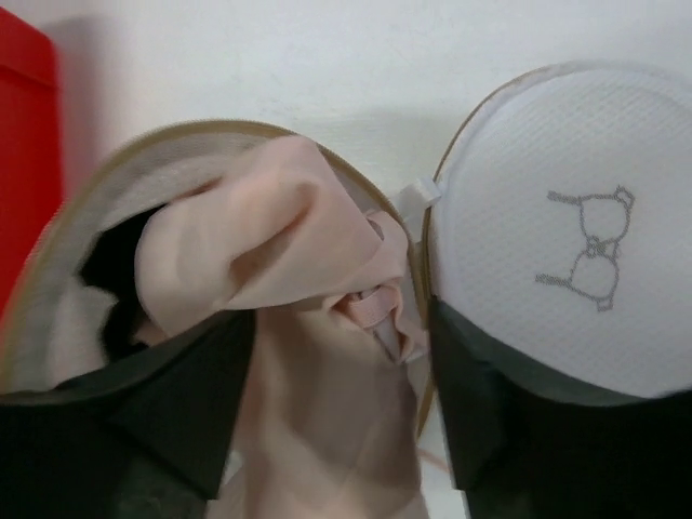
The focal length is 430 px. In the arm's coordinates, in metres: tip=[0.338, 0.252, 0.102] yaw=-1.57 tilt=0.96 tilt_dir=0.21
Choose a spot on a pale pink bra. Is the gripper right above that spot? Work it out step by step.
Pale pink bra: pixel (271, 237)
Going straight down, the gripper lands at: (339, 310)
Offset right in the picture ≈ -0.005 m
Offset up in the picture ≈ 0.022 m
Picture right, in the arm's axes = (cos(yaw), sin(yaw)) = (cos(-1.57), sin(-1.57)) = (0.001, -1.000)
Picture up, in the arm's axes = (-sin(yaw), cos(yaw)) = (1.000, 0.001)
Move = offset right × picture right + offset up × picture up = -0.005 × (0.001, -1.000) + 0.022 × (1.000, 0.001) = (0.022, 0.005) m
Target = tip + move = (0.338, 0.252) + (0.022, 0.005) = (0.360, 0.257) m
Distance to move = √(0.022² + 0.005²) = 0.023 m
Lined up (within 0.02 m)? 0.023 ≥ 0.02, so no
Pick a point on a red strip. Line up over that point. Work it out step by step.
Red strip: pixel (20, 163)
Going straight down, the gripper lands at: (339, 310)
Offset right in the picture ≈ -0.220 m
Offset up in the picture ≈ 0.081 m
Picture right, in the arm's axes = (cos(yaw), sin(yaw)) = (cos(-1.57), sin(-1.57)) = (0.001, -1.000)
Picture up, in the arm's axes = (-sin(yaw), cos(yaw)) = (1.000, 0.001)
Move = offset right × picture right + offset up × picture up = -0.220 × (0.001, -1.000) + 0.081 × (1.000, 0.001) = (0.081, 0.220) m
Target = tip + move = (0.338, 0.252) + (0.081, 0.220) = (0.419, 0.472) m
Distance to move = √(0.081² + 0.220²) = 0.234 m
Lined up before moving (within 0.02 m)? 0.234 ≥ 0.02, so no
